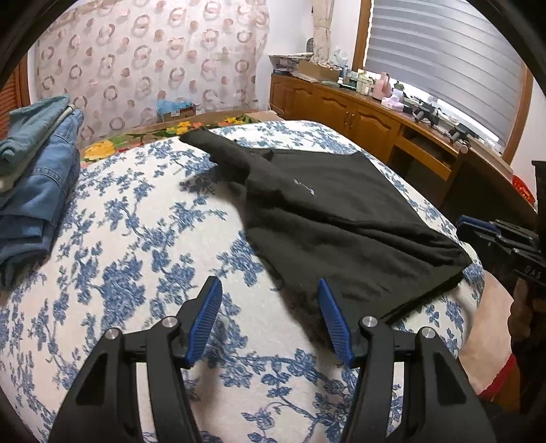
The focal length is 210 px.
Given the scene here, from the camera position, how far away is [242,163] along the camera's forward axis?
7.72 inches

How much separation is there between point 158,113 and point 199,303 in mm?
1993

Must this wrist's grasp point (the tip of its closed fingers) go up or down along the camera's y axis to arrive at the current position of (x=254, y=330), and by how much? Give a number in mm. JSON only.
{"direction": "down", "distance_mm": 37}

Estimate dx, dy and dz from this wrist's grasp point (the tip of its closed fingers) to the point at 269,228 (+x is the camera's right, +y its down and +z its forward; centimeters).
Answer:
(-0.2, -3.3, 5.0)

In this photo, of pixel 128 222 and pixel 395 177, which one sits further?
pixel 395 177

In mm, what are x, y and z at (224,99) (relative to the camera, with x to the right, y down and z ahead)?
(-467, -1251, 1750)

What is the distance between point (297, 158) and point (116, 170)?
0.928 ft

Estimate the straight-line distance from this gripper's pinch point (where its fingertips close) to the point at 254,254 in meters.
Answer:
0.05

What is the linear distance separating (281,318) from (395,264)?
10.7 cm

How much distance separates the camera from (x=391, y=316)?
0.462 ft

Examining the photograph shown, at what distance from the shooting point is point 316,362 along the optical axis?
0.12 metres

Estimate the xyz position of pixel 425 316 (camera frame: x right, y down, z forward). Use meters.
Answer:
(0.141, 0.082, 0.140)

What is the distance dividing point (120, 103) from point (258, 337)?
2102mm

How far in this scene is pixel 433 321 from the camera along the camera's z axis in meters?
0.14

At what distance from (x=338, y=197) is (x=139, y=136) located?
1237mm

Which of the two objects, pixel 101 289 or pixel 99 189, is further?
pixel 99 189

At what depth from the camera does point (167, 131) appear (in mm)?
1029

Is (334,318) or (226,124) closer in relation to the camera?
(334,318)

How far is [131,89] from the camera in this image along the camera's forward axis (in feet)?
4.04

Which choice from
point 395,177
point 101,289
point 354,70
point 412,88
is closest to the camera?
point 101,289

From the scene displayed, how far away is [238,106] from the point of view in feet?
6.09

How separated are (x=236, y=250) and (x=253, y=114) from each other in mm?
1366

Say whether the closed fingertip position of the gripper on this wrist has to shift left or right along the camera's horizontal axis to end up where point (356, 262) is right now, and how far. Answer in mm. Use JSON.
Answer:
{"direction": "right", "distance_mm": 70}

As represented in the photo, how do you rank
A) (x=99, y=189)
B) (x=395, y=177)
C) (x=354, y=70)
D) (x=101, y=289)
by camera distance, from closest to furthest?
1. (x=101, y=289)
2. (x=99, y=189)
3. (x=395, y=177)
4. (x=354, y=70)

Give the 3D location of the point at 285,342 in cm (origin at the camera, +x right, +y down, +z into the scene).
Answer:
(0.9, 7.9, 12.8)

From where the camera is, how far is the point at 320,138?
14.60 inches

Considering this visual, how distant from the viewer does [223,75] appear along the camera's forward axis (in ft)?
5.17
